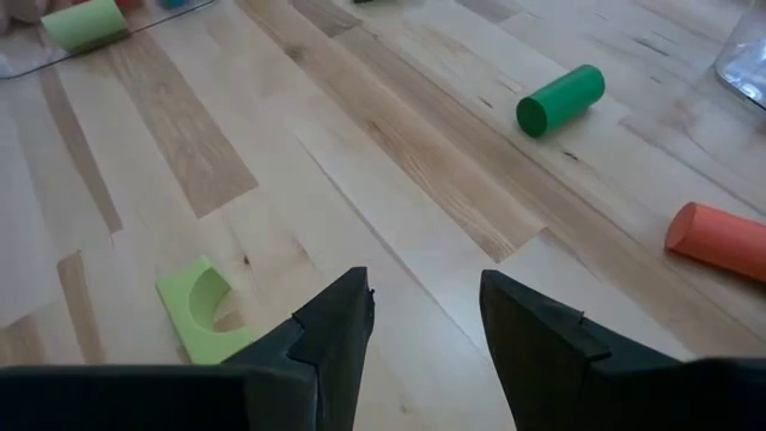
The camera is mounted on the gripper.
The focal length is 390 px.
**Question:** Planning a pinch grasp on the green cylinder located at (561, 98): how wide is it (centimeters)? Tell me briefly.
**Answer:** My estimate is 2.9 cm.

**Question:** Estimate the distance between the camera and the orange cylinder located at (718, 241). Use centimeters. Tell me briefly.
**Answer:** Close to 20.9 cm.

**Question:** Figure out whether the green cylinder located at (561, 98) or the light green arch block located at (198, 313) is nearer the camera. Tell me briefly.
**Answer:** I'd say the light green arch block.

